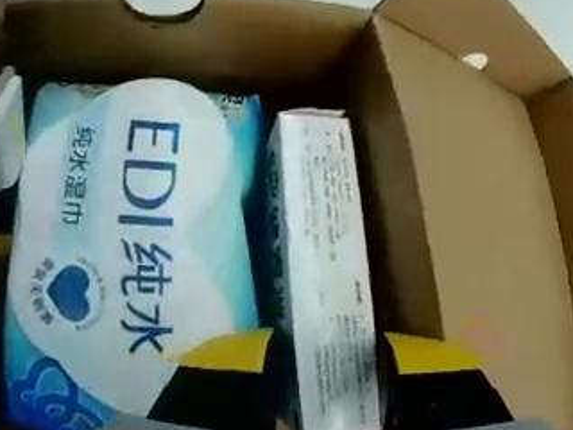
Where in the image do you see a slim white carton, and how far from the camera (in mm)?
(321, 269), 119 mm

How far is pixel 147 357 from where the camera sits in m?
0.102

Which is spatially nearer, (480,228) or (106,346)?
(106,346)

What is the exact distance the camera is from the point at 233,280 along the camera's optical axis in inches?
4.66

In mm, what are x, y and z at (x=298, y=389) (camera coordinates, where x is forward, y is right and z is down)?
(103, 3, 52)

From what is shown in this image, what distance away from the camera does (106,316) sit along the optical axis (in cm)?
10.1

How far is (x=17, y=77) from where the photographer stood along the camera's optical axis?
83 mm

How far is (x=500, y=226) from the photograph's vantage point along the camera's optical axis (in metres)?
0.134

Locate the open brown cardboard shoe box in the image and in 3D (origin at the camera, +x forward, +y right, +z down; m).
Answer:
(486, 197), at (0.132, 0.077, -0.005)

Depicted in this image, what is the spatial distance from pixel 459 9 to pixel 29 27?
16.5 centimetres

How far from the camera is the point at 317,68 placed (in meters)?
0.148

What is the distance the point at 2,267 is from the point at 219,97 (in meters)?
0.112

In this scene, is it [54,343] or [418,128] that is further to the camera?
[418,128]

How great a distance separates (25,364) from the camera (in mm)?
96

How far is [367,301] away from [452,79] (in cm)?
9.9

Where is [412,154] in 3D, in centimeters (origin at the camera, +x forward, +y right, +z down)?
(11.1, 3.9, -1.8)

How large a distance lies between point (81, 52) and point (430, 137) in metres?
0.129

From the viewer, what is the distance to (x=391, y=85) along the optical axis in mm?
118
